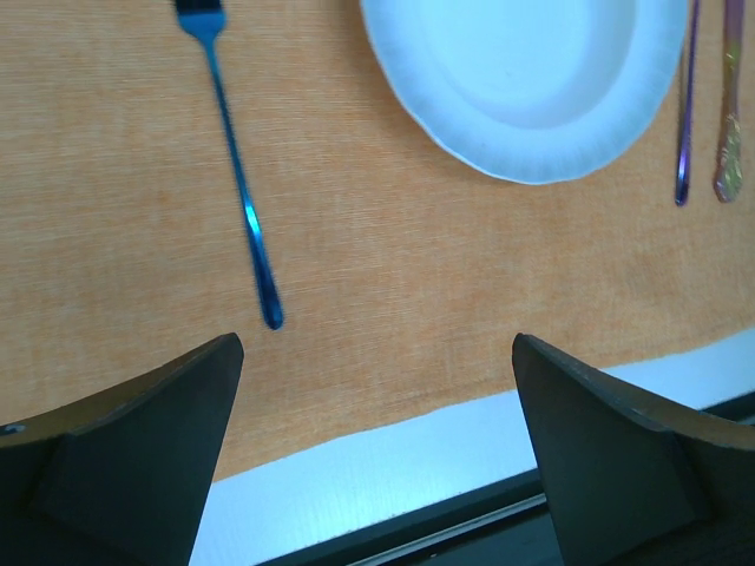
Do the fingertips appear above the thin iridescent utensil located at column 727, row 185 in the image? No.
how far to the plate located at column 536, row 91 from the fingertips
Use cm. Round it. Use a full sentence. The plate sits 22 cm from the gripper's fingertips.
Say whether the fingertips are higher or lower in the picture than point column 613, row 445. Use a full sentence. The fingertips are higher in the picture.
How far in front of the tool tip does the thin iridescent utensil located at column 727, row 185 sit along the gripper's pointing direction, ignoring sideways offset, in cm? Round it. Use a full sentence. Moving straight along its axis, the tool tip reaches the level of the thin iridescent utensil located at column 727, row 185 after 21 cm.
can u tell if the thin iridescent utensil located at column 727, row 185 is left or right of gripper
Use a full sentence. Compared with the jaws, the thin iridescent utensil located at column 727, row 185 is off to the right.
